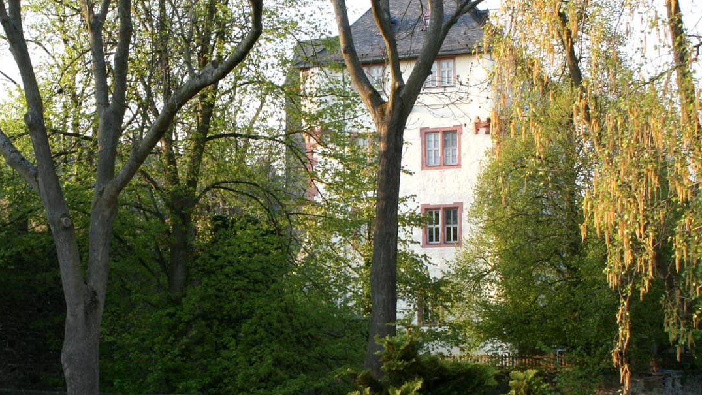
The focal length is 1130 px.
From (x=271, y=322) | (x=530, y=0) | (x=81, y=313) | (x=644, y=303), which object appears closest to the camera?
(x=530, y=0)

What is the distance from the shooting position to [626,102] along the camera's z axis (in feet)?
25.6

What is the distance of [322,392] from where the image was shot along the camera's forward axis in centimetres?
1874

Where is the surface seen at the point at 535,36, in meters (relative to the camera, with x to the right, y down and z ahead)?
(1.33, -1.16, 8.45)

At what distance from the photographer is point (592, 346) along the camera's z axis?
2306 centimetres

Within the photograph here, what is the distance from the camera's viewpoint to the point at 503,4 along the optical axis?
28.5ft

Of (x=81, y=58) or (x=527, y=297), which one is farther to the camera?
(x=527, y=297)

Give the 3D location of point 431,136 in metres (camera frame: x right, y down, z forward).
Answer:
(2.45, -1.86, 35.16)

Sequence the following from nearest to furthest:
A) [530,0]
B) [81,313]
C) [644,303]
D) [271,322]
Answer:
[530,0] → [81,313] → [271,322] → [644,303]

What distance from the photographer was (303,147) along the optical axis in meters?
22.9

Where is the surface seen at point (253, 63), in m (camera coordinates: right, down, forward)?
(-1.63, -2.23, 18.98)

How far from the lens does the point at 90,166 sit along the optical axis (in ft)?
59.0

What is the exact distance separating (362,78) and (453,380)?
5963mm

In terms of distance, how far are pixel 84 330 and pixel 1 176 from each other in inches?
257

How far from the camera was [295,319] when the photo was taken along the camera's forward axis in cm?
1786

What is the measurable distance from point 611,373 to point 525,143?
4912mm

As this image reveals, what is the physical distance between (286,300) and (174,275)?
6.96 ft

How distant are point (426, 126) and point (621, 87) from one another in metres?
27.3

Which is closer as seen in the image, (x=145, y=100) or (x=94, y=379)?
(x=94, y=379)

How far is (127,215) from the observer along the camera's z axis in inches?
737

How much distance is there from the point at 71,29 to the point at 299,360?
267 inches

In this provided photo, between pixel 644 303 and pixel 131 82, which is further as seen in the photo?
pixel 644 303

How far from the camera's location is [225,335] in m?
17.7
